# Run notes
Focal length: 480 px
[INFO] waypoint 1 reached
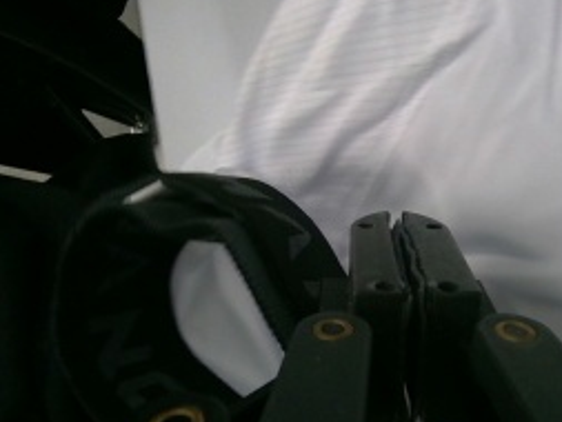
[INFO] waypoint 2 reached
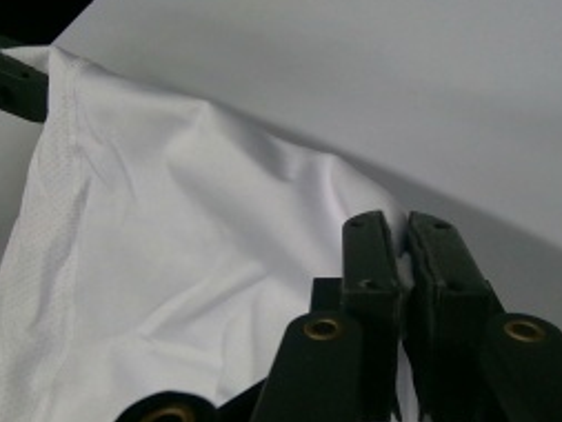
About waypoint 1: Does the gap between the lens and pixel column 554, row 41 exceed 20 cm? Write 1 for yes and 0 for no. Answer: 0
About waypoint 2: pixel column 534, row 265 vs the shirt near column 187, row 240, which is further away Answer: The shirt near column 187, row 240
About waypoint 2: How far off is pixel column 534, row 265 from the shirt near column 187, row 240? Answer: 12.4 cm
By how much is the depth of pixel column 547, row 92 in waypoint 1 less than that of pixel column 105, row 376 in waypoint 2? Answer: 8.6 cm
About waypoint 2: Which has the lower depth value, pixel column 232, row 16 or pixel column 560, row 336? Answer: Pixel column 560, row 336
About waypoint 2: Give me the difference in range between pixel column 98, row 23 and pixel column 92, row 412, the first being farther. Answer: 25.0 cm
